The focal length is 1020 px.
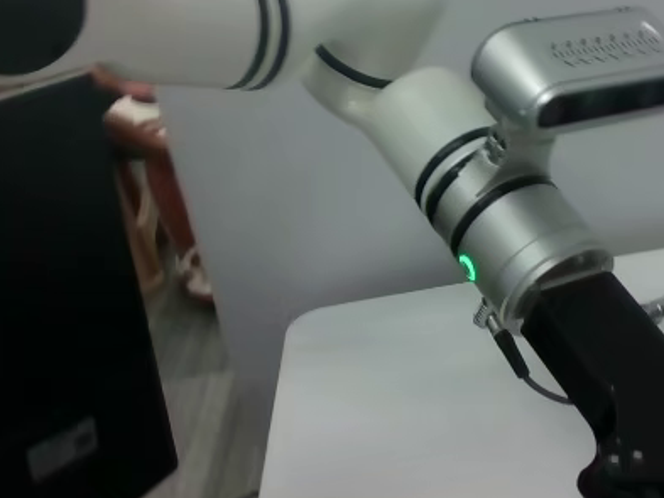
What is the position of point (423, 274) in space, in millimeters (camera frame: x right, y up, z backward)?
(73, -21, -821)

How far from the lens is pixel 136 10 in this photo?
42.1cm

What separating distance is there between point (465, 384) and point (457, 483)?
92 millimetres

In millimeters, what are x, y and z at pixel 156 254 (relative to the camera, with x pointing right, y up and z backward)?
(-453, -12, -2707)

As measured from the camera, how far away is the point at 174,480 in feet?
6.28

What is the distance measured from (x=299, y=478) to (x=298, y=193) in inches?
9.92

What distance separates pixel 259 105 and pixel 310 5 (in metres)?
0.28

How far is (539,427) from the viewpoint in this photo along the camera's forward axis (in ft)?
1.96

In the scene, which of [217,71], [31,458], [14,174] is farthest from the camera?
[31,458]

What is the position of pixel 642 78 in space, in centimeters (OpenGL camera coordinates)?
(12.5, 6.9, -40.2)

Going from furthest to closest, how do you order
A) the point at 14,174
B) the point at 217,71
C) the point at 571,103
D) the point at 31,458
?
the point at 31,458
the point at 14,174
the point at 217,71
the point at 571,103

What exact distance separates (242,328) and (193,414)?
1267 millimetres

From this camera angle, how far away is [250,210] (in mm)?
805

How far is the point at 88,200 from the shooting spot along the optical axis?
0.68m

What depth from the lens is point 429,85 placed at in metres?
0.49

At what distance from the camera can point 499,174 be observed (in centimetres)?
45.4

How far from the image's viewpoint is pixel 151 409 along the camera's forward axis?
79.6cm

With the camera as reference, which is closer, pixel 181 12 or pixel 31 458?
pixel 181 12

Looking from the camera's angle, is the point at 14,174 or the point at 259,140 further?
the point at 259,140

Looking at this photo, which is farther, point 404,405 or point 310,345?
point 310,345

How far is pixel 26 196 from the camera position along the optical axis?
0.65 meters

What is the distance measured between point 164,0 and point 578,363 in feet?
0.75

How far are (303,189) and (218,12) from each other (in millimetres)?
351
